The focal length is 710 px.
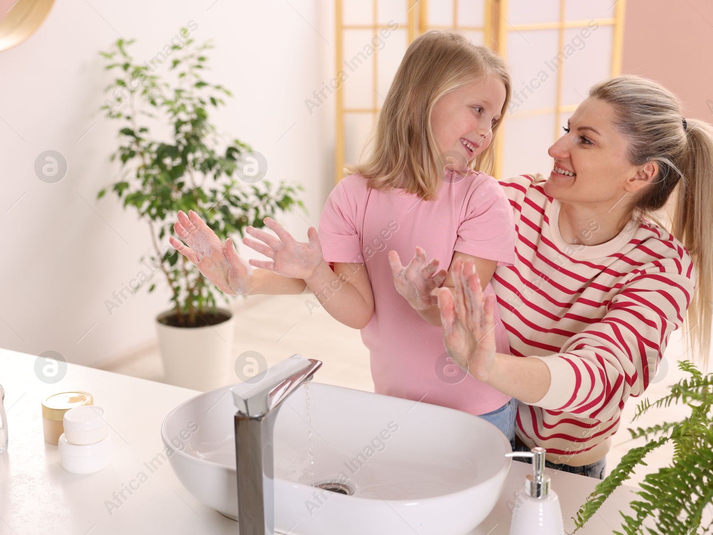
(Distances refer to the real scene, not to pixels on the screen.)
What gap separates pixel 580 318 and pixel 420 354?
287mm

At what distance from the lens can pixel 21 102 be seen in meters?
2.50

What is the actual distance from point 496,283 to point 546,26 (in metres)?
3.09

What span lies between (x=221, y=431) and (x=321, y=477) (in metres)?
0.17

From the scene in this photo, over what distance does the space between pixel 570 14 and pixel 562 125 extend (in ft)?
2.06

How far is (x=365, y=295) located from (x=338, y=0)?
3287 millimetres

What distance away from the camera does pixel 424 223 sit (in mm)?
1242

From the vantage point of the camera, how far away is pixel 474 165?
1398mm

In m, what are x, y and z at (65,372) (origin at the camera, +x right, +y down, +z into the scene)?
(-0.57, 0.20, 1.38)

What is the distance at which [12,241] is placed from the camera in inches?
100

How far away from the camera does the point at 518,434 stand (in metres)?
1.35

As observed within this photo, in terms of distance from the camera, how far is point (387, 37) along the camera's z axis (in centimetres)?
426

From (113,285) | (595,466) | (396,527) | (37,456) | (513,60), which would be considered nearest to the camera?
(396,527)

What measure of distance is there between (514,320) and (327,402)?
15.5 inches

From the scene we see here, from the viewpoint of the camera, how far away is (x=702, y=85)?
5353 mm

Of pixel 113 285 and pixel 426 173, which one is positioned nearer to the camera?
pixel 426 173

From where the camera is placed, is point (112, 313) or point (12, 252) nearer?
point (12, 252)

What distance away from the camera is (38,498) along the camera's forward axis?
100cm

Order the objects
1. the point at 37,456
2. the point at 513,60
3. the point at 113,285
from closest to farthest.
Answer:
the point at 37,456, the point at 113,285, the point at 513,60

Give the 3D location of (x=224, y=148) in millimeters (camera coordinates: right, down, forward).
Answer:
(-658, -590, 3539)

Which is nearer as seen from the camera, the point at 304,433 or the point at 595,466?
the point at 304,433

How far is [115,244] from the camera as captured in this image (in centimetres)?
302

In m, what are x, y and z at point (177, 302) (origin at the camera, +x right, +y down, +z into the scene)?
(-0.73, 0.14, 2.89)
